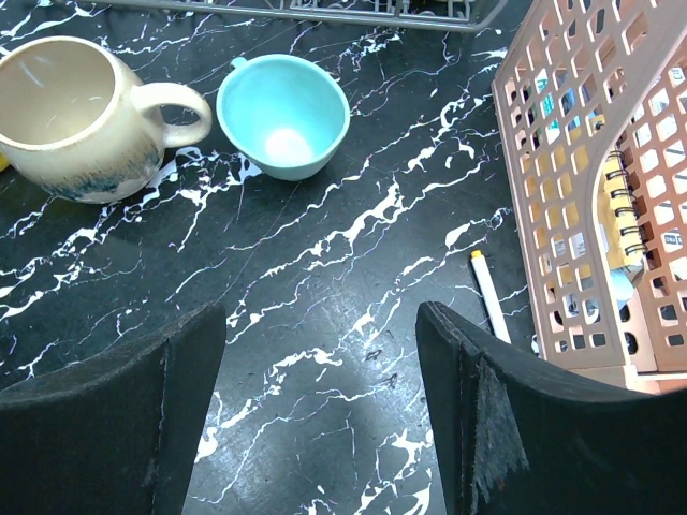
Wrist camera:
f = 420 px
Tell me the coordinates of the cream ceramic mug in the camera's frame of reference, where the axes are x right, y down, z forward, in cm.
(-15.6, -7.7, 25.0)

